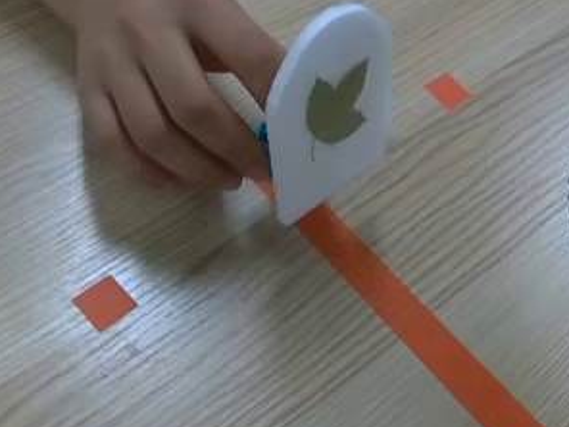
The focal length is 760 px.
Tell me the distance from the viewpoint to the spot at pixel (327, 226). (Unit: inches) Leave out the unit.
13.9
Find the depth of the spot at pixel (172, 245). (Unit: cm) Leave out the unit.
33.7
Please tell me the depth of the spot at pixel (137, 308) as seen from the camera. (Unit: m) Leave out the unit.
0.318
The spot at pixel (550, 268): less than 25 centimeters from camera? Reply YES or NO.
NO
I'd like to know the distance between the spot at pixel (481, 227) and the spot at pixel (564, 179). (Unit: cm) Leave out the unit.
5.8
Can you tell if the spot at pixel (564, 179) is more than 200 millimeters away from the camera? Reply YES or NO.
YES
